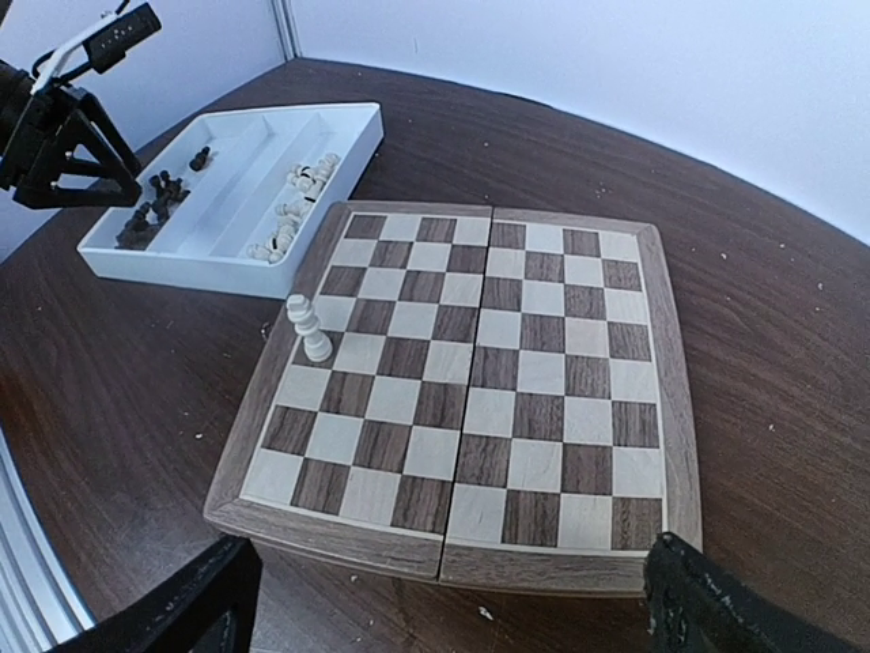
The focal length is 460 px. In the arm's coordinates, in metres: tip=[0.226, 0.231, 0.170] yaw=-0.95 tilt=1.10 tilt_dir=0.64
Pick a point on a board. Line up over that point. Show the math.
Board: at (491, 434)
Spot straight below the gripper: (466, 612)
Gap right in the image ~ 0.018 m
Gap up in the image ~ 0.098 m
Image right, in the arm's axes = (cos(yaw), sin(yaw)) = (cos(-0.95), sin(-0.95)) = (0.582, -0.813)
Image up, in the arm's axes = (-sin(yaw), cos(yaw)) = (0.813, 0.582)
Move = gap right * image right + gap up * image up = 0.018 * (0.582, -0.813) + 0.098 * (0.813, 0.582) = (0.090, 0.042) m
New position = tip + move = (0.226, 0.231) + (0.090, 0.042) = (0.316, 0.273) m
Length of the move = sqrt(0.090**2 + 0.042**2) = 0.099 m
Lined up before moving (within 0.02 m)? 0.099 >= 0.02, so no
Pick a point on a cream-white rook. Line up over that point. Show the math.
Cream-white rook: at (301, 312)
Spot straight below the gripper: (466, 612)
Gap right in the image ~ -0.087 m
Gap up in the image ~ 0.155 m
Image right, in the arm's axes = (cos(yaw), sin(yaw)) = (cos(-0.95), sin(-0.95)) = (0.582, -0.813)
Image up, in the arm's axes = (-sin(yaw), cos(yaw)) = (0.813, 0.582)
Move = gap right * image right + gap up * image up = -0.087 * (0.582, -0.813) + 0.155 * (0.813, 0.582) = (0.075, 0.161) m
New position = tip + move = (0.226, 0.231) + (0.075, 0.161) = (0.301, 0.392) m
Length of the move = sqrt(0.075**2 + 0.161**2) = 0.178 m
Lined up before moving (within 0.02 m)? 0.178 >= 0.02, so no
